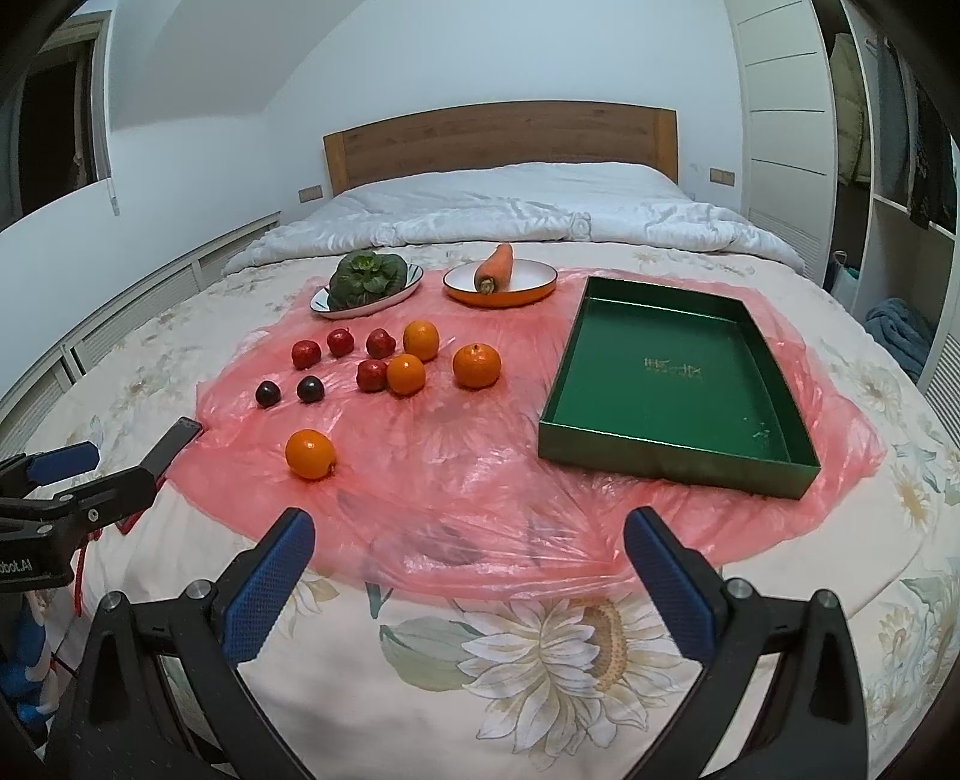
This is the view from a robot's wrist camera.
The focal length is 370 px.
Prompt: If this image were projected onto a see-through screen, is the green tray @ column 671, row 386 on the right or left for viewers behind the screen?
Response: Left.

Prompt: Scanning this image right to left, as in Arabic, would you reach the green tray @ column 671, row 386 after or before the centre?
Response: Before.

